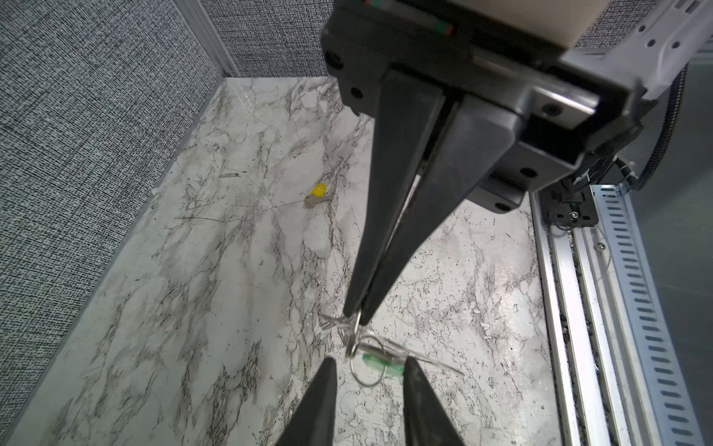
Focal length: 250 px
Q: Give the depth of the yellow-tagged key @ (318,192) relative to the camera.
[a] 18 inches [b] 35 inches
A: a
Q: Give the depth of point (627,174) relative to the camera.
[a] 16 inches [b] 28 inches
A: a
Q: Give the depth of point (325,93) relative to the camera.
[a] 11 inches [b] 23 inches [c] 48 inches
A: b
Q: Give the depth of point (329,46) relative to the camera.
[a] 2 inches [b] 6 inches [c] 3 inches
A: c
